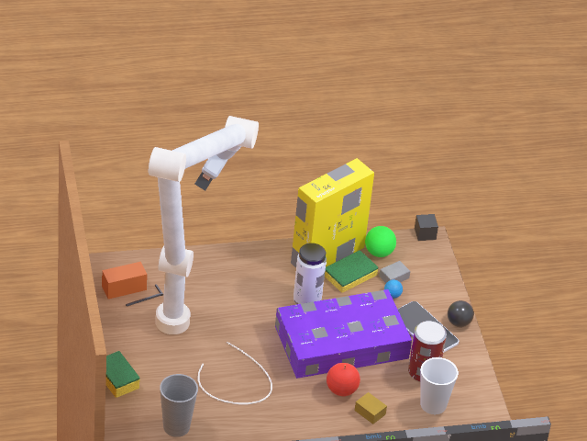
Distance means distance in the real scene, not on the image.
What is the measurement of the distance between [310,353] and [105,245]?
4.854 feet

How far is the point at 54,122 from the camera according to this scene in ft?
20.841

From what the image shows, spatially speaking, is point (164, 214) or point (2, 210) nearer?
point (164, 214)

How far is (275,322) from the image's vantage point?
15.613 ft

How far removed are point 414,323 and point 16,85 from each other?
2051mm

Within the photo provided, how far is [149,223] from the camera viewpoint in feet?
19.951

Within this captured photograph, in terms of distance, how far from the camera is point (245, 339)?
473.5 cm

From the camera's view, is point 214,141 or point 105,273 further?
point 105,273

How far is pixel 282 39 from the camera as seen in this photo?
21.985ft

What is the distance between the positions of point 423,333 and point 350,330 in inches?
6.57

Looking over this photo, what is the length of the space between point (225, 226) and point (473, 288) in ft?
2.257

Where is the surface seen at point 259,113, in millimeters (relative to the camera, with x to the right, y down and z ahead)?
(-98, -304, 6448)

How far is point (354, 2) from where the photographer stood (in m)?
6.861

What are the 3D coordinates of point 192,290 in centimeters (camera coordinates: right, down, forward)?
(-21.6, 14.9, 482.8)

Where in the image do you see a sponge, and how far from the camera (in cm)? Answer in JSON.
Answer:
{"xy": [350, 271], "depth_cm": 487.2}

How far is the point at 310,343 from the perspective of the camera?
466.3 cm

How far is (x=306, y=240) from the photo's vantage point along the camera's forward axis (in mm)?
4821

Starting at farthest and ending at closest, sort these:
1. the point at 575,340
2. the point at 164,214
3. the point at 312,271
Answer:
the point at 575,340, the point at 312,271, the point at 164,214
